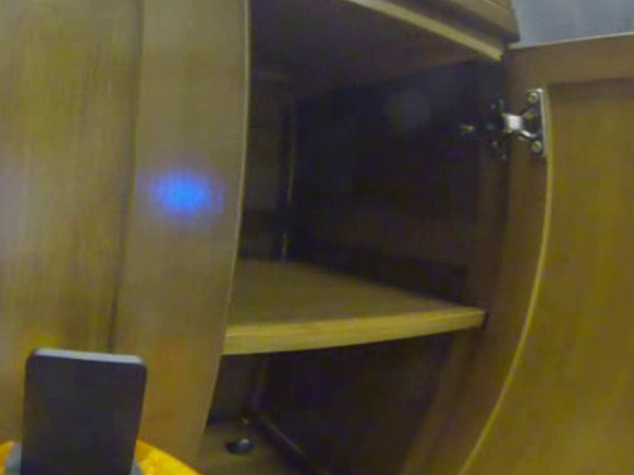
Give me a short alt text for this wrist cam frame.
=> A wooden cabinet with one door open, showing a mostly empty interior and a shelf.
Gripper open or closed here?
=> Can't tell from this view
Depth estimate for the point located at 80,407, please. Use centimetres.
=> 11.2 centimetres
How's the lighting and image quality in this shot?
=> It's dim and a bit soft, with a dark interior and a blue light spot on the wood.
